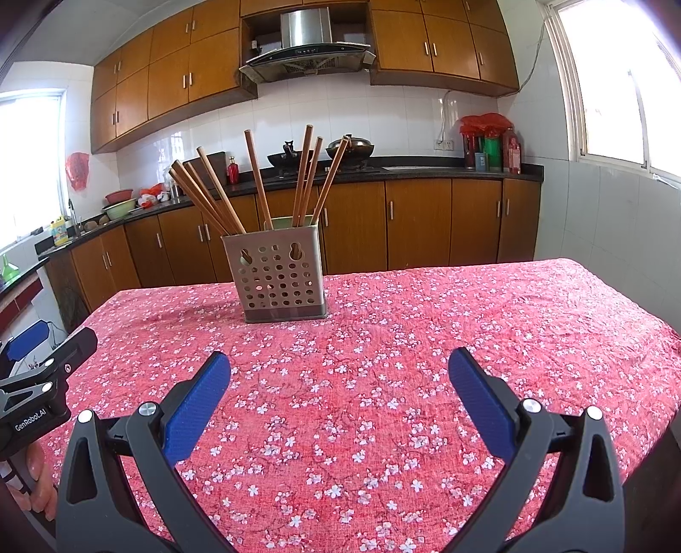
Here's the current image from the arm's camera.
Q: So which is further, the spot at pixel (416, 277) or the floral counter @ (425, 340)?
A: the spot at pixel (416, 277)
Q: Compare the spot at pixel (367, 486) with the spot at pixel (303, 63): which one is closer to the camera?
A: the spot at pixel (367, 486)
Q: If I'm looking through this camera, how far away is the spot at pixel (382, 127)?
A: 174.9 centimetres
Q: Any idea how far the spot at pixel (416, 277) is from the floral counter @ (425, 340)?
A: 19.0 centimetres
